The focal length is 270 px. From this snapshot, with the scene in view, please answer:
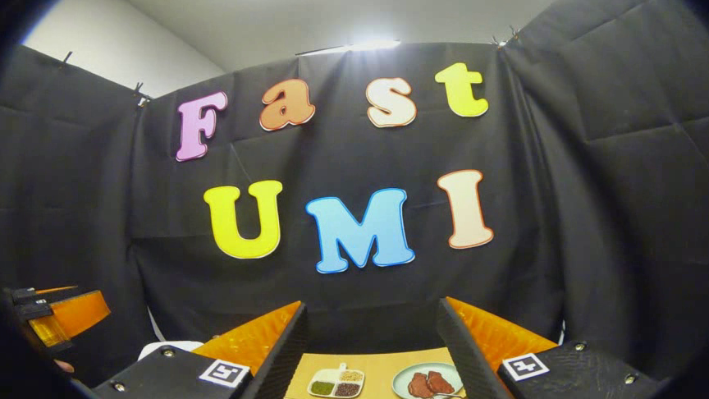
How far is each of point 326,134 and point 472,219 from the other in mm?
629

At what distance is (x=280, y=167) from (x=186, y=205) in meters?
0.463

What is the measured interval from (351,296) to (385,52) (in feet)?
3.755

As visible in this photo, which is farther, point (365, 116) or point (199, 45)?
point (199, 45)

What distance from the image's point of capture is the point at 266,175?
91.9 cm

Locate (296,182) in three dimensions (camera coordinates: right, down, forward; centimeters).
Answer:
(-20.6, -6.7, 91.5)

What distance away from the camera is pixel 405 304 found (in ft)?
2.781

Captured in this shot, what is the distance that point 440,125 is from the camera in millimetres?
908

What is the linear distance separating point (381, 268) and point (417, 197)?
30.3cm

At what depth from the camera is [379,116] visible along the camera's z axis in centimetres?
92.7

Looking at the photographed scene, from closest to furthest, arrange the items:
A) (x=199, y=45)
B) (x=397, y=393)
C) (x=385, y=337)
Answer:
(x=397, y=393) < (x=385, y=337) < (x=199, y=45)

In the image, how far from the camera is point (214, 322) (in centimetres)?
89.0

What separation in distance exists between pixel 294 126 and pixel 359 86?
31.8cm

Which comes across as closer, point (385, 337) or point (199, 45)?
point (385, 337)

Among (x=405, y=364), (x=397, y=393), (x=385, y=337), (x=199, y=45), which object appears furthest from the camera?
(x=199, y=45)

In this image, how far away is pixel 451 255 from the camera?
846 millimetres

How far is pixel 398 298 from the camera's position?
33.53 inches

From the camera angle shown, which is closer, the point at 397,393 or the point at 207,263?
the point at 397,393

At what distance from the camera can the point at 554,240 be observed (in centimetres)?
72.3

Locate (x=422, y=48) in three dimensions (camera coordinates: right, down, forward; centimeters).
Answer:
(29.8, -78.0, 97.8)

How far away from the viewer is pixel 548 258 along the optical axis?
0.743 metres

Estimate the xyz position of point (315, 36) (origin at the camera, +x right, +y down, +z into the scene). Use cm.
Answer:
(-47.7, -211.6, 245.4)

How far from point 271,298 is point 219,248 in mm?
292
